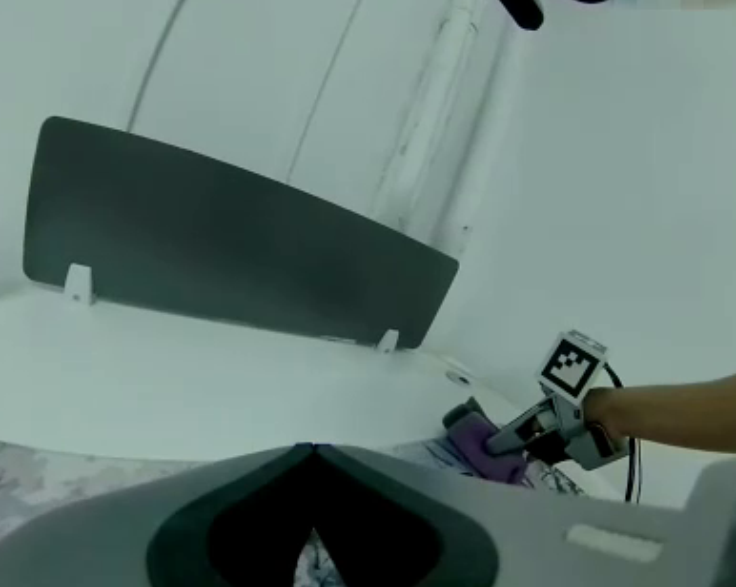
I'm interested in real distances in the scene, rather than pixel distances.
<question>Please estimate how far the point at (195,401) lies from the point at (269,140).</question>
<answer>46.5 cm</answer>
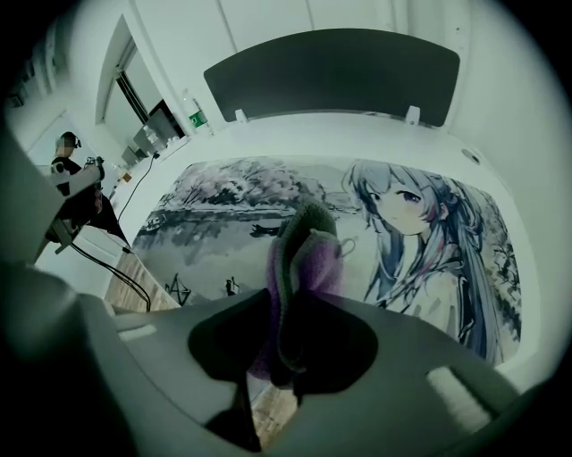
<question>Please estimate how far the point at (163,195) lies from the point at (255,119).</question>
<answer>43.3 cm</answer>
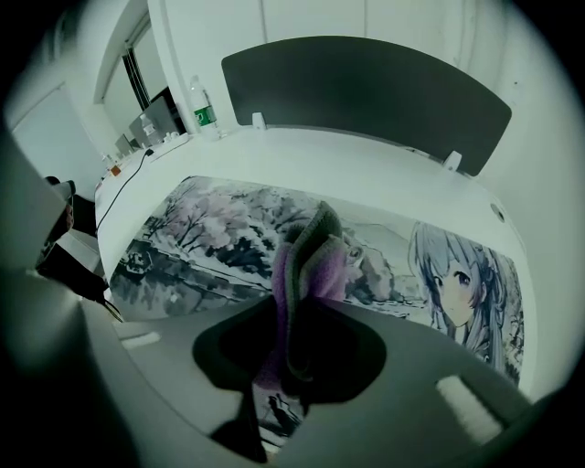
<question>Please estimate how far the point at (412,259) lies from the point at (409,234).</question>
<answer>3.6 cm</answer>
